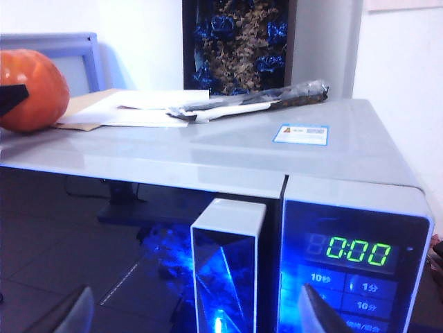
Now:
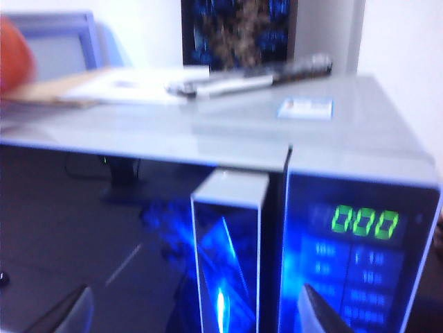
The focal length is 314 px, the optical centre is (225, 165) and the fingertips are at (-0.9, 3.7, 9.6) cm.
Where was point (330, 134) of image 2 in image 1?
[325, 162]
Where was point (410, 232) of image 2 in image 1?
[403, 260]
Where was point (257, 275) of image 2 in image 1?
[254, 303]
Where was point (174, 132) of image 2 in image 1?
[174, 157]
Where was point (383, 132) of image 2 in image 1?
[376, 160]
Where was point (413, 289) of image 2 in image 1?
[407, 317]
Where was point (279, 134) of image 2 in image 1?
[276, 161]
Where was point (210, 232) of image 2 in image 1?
[208, 260]
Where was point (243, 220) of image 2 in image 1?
[240, 249]
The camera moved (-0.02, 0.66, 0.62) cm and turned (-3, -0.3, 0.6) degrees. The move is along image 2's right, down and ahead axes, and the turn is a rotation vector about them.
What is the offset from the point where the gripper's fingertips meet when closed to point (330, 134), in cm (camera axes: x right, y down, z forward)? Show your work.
In image 1: (325, 162)
Lens distortion: small
Corrected for the turn = (325, 162) rotated by (3, 0.3, -0.6) degrees = (327, 144)
Disparity in y = 144 − 134 = 10 px
Pixels from centre = 144 − 165 = -21 px
Depth = (focal length × move down − pixels from centre × move ahead) ÷ disparity = (314 × 0.66 − (-21) × 0.62) ÷ 10 = (207.24 − (-13.02)) ÷ 10 = 220.26 ÷ 10 = 22.0 cm
Right of the camera = (x − centre x) × depth ÷ focal length = (330 − 225) × 22.0 ÷ 314 = 7.4 cm
Down from the camera = (y − centre y) × depth ÷ focal length = (134 − 165) × 22.0 ÷ 314 = -2.2 cm
From the fingertips = (right, down, depth) − fingertips = (7.4, -2.2, 22.0) − (-0.9, 3.7, 9.6) = (8.3, -5.9, 12.4) cm
Would closing now pinch that exact spot? no
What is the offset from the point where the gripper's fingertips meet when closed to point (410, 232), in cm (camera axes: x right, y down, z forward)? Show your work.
In image 1: (403, 260)
Lens distortion: small
Corrected for the turn = (403, 260) rotated by (3, 0.3, -0.6) degrees = (404, 241)
Disparity in y = 241 − 232 = 9 px, too small to triangulate
Depth by eye ≈ 17.0 cm
Right of the camera = (x − centre x) × depth ÷ focal length = (410 − 225) × 17.0 ÷ 314 = 10.0 cm
Down from the camera = (y − centre y) × depth ÷ focal length = (232 − 165) × 17.0 ÷ 314 = 3.6 cm
From the fingertips = (right, down, depth) − fingertips = (10.0, 3.6, 17.0) − (-0.9, 3.7, 9.6) = (10.9, -0.1, 7.4) cm
Would closing now pinch that exact spot? no
